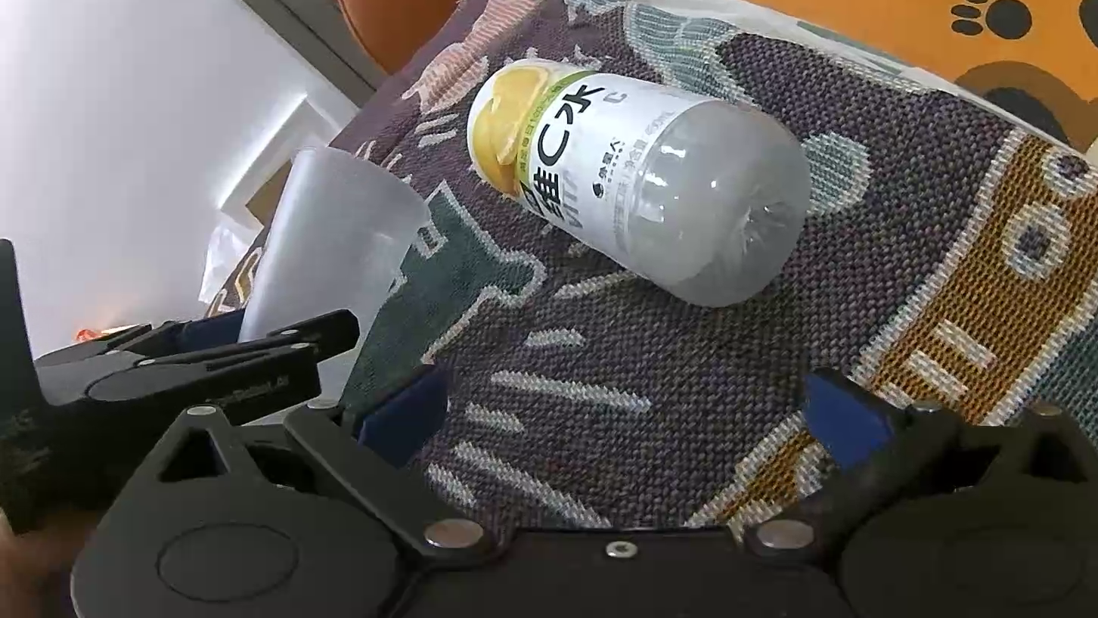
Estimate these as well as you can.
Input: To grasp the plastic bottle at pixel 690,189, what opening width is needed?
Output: ~5.6 centimetres
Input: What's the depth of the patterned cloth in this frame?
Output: ~14.2 centimetres
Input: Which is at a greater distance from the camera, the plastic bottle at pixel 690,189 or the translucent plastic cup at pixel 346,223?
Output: the translucent plastic cup
